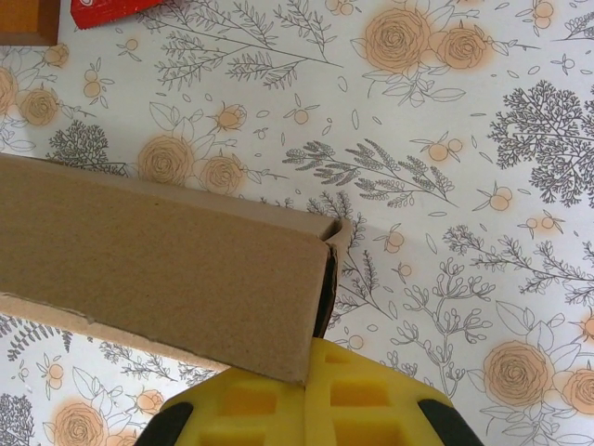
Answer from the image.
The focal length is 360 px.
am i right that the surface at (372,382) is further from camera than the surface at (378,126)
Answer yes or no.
No.
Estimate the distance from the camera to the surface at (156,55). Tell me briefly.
Around 250 millimetres.
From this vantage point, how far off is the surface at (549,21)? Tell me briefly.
Depth: 220 millimetres.
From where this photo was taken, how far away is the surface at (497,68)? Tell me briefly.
Close to 222 millimetres.
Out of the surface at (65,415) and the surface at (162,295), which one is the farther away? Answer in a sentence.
I'd go with the surface at (65,415).
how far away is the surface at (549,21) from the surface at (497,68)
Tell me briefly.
41 millimetres
